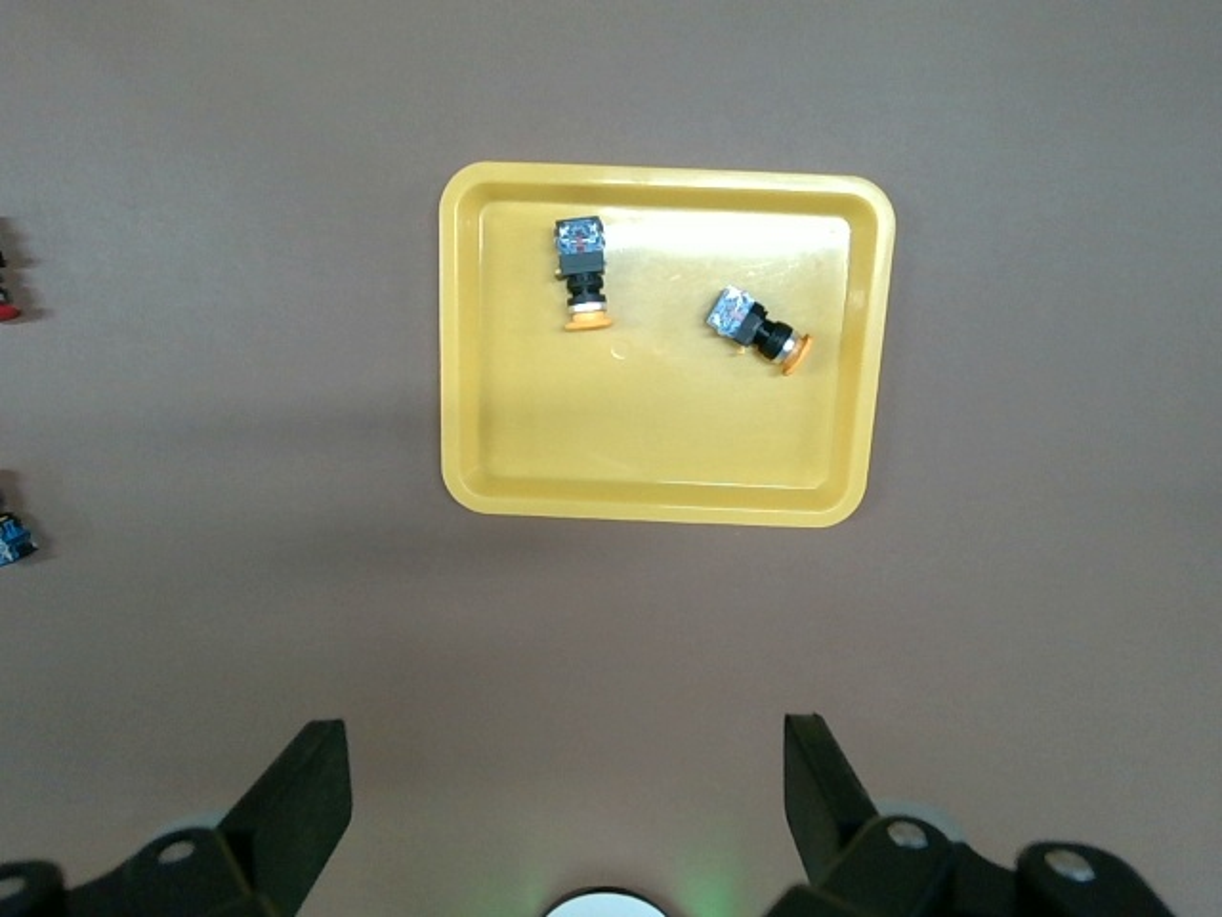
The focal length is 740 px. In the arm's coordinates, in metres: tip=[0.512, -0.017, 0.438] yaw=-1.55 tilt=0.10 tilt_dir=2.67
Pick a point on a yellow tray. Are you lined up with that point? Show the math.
Yellow tray: at (642, 419)
Spot straight below the gripper: (622, 424)
Gap right in the image ~ 0.016 m
Gap up in the image ~ 0.005 m
Image right, in the arm's axes = (cos(yaw), sin(yaw)) = (cos(-1.55), sin(-1.55)) = (0.021, -1.000)
Image up, in the arm's axes = (-sin(yaw), cos(yaw)) = (1.000, 0.021)
Move = gap right * image right + gap up * image up = 0.016 * (0.021, -1.000) + 0.005 * (1.000, 0.021) = (0.005, -0.016) m
New position = tip + move = (0.512, -0.017) + (0.005, -0.016) = (0.517, -0.033) m
Length of the move = sqrt(0.005**2 + (-0.016)**2) = 0.017 m
Lined up (within 0.02 m)? 0.017 < 0.02, so yes
